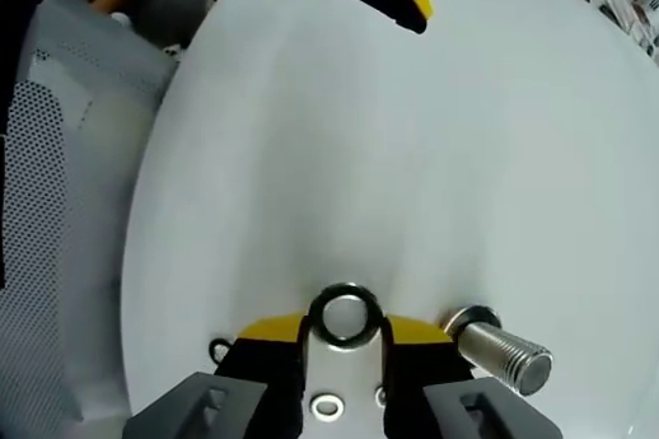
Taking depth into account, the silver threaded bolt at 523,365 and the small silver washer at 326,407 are 105mm apart.
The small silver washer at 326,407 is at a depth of 115mm.
